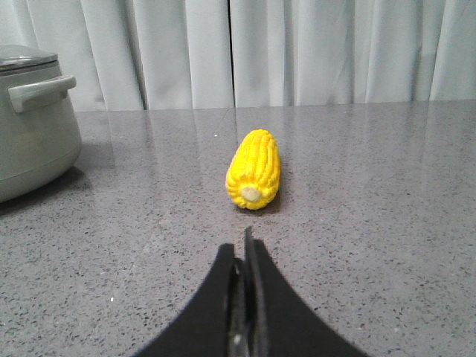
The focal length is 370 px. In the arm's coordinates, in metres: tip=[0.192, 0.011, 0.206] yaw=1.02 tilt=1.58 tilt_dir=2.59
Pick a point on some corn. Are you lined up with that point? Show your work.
Corn: pixel (254, 169)
Going straight down, the gripper lands: below the picture
Offset right in the picture ~ 0.007 m
Offset up in the picture ~ 0.219 m
Picture right, in the arm's axes = (cos(yaw), sin(yaw)) = (cos(1.02), sin(1.02)) = (0.523, 0.852)
Picture up, in the arm's axes = (-sin(yaw), cos(yaw)) = (-0.852, 0.523)
Move = offset right * picture right + offset up * picture up = 0.007 * (0.523, 0.852) + 0.219 * (-0.852, 0.523) = (-0.183, 0.121) m
New position = tip + move = (0.192, 0.011) + (-0.183, 0.121) = (0.009, 0.132) m
Distance to move = sqrt((-0.183)**2 + 0.121**2) = 0.219 m
Lined up (within 0.02 m)? 0.219 >= 0.02, so no
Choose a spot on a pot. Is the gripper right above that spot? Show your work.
Pot: pixel (41, 93)
Going straight down, the gripper lands: below the picture
Offset right in the picture ~ -0.193 m
Offset up in the picture ~ 0.262 m
Picture right, in the arm's axes = (cos(yaw), sin(yaw)) = (cos(1.02), sin(1.02)) = (0.523, 0.852)
Picture up, in the arm's axes = (-sin(yaw), cos(yaw)) = (-0.852, 0.523)
Move = offset right * picture right + offset up * picture up = -0.193 * (0.523, 0.852) + 0.262 * (-0.852, 0.523) = (-0.324, -0.027) m
New position = tip + move = (0.192, 0.011) + (-0.324, -0.027) = (-0.132, -0.016) m
Distance to move = sqrt((-0.324)**2 + (-0.027)**2) = 0.325 m
Lined up (within 0.02 m)? 0.325 >= 0.02, so no
